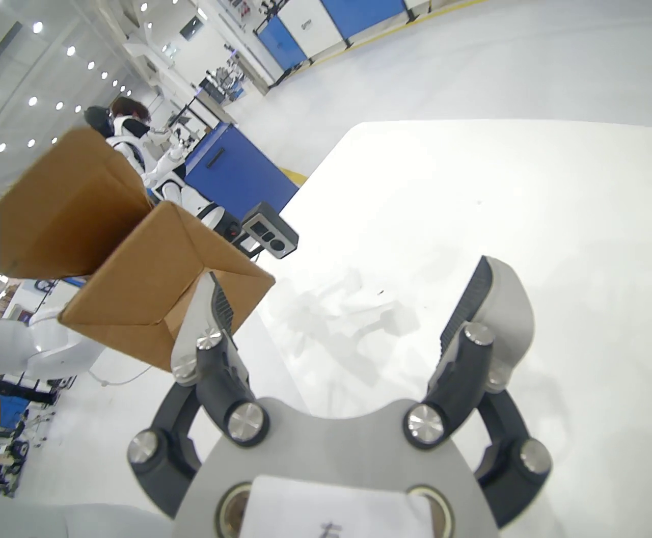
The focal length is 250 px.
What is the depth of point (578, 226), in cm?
28.9
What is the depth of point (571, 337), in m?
0.244
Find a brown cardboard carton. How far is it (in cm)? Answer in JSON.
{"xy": [132, 307], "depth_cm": 12.7}
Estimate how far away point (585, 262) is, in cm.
26.8
